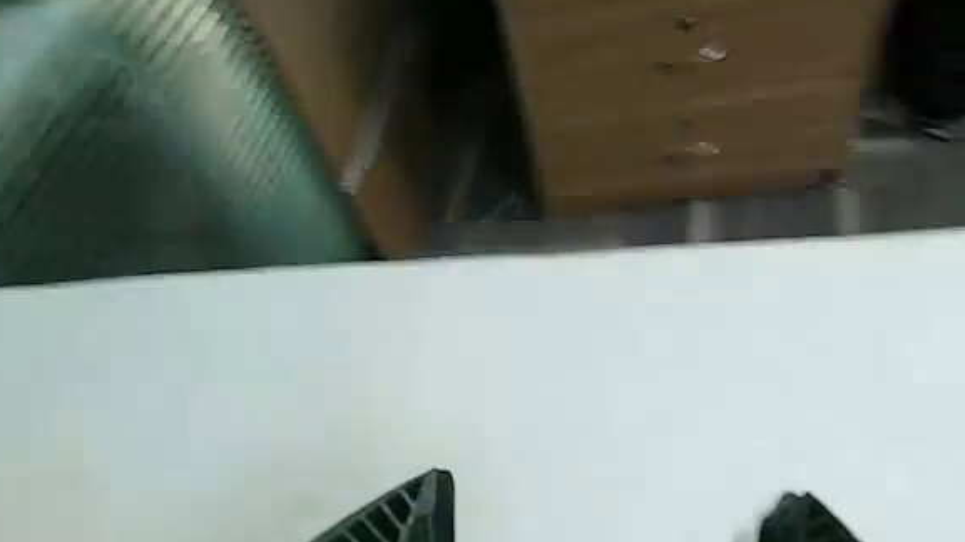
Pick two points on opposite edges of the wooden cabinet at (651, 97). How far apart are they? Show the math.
Real size: about 58.7 cm
Opposite edges: (519, 97), (858, 97)
Size in pixels = 858 - 519 = 339 px
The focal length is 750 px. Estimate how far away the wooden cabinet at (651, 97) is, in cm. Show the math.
Depth = focal length * real size / size in pixels = 750 * 58.7 / 339 = 129.9 cm
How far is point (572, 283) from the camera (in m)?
0.461
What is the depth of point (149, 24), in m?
0.993
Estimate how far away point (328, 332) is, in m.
0.488
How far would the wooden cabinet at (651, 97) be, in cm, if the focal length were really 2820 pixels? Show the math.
Depth = focal length * real size / size in pixels = 2820 * 58.7 / 339 = 488.3 cm
